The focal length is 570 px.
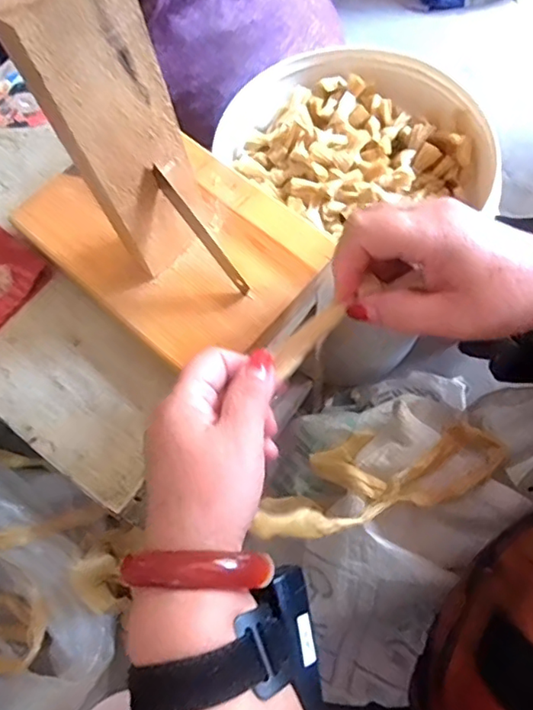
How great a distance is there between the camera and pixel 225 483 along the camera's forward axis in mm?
261

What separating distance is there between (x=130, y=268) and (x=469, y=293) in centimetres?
23.4

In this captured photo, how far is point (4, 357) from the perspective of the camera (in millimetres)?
417

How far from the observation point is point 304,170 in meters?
0.60

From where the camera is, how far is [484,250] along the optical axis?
27.7 cm

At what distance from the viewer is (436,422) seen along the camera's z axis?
0.64 m

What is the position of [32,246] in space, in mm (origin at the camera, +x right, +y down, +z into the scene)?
(-172, -79, 428)

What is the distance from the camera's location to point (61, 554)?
76.1cm

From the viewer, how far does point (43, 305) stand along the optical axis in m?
0.43

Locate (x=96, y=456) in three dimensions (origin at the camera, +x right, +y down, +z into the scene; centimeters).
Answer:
(-11.2, 6.7, 38.0)

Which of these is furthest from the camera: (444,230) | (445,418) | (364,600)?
(445,418)

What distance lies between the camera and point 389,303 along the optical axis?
0.30 meters

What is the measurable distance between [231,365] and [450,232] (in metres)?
0.13

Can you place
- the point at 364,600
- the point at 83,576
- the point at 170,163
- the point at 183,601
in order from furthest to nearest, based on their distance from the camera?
the point at 83,576, the point at 364,600, the point at 170,163, the point at 183,601

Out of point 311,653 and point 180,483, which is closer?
point 180,483

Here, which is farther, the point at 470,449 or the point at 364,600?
the point at 470,449

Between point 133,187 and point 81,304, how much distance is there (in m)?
0.13

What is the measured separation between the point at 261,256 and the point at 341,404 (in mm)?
480

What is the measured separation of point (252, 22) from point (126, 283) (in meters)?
0.48

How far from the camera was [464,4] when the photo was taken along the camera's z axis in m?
1.13

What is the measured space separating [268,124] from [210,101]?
0.470ft

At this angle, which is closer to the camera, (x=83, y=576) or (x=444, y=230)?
(x=444, y=230)

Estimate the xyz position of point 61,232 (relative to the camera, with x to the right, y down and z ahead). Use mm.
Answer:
(-149, -88, 422)
